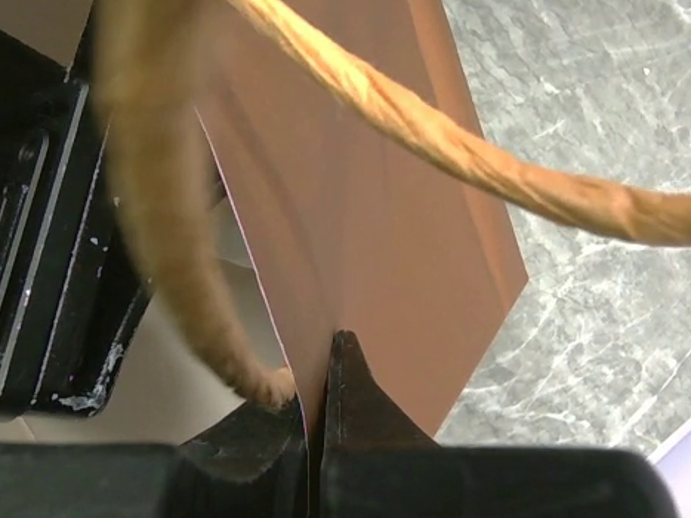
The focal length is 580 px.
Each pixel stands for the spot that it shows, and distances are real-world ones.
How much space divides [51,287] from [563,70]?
0.408 m

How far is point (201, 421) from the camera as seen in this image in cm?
29.3

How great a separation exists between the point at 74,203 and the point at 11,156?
0.016 metres

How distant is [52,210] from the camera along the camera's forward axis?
86 mm

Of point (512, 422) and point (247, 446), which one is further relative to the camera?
point (512, 422)

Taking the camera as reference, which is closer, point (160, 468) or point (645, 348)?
point (160, 468)

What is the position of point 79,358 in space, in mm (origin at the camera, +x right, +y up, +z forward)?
(-41, -15, 89)

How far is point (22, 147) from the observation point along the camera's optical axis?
0.306ft

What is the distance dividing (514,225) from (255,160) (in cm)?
32.2

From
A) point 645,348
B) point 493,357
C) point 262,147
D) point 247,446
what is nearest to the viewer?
point 247,446

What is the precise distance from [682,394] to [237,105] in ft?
1.584

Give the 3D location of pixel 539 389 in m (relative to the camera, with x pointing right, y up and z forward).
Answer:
(0.146, -0.099, 0.434)

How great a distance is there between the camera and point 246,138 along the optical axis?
12.5cm

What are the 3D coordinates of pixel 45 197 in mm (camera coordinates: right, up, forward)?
(-45, 9, 87)

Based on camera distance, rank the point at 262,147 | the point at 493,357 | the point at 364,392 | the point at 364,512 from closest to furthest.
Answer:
the point at 364,512 → the point at 364,392 → the point at 262,147 → the point at 493,357

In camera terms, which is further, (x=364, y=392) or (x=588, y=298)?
(x=588, y=298)

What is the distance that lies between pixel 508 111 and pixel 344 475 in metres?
0.406

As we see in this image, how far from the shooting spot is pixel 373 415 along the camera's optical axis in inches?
3.53

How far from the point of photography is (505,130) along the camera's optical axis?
40.6cm

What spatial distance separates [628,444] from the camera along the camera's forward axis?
0.461 metres

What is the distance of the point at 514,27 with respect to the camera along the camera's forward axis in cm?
40.0

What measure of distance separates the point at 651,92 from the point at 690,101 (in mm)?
37

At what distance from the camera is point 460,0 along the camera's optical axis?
1.275 ft
